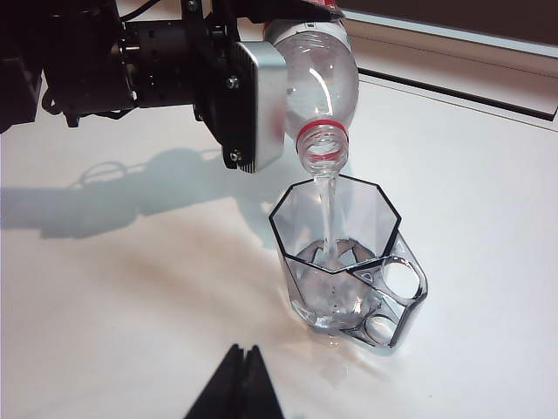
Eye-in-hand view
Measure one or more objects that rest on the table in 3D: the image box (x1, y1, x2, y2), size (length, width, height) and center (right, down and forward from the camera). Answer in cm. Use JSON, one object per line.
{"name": "clear plastic cup", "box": [269, 175, 427, 347], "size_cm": [9.8, 8.3, 10.1], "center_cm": [5.2, 3.9, 28.5]}

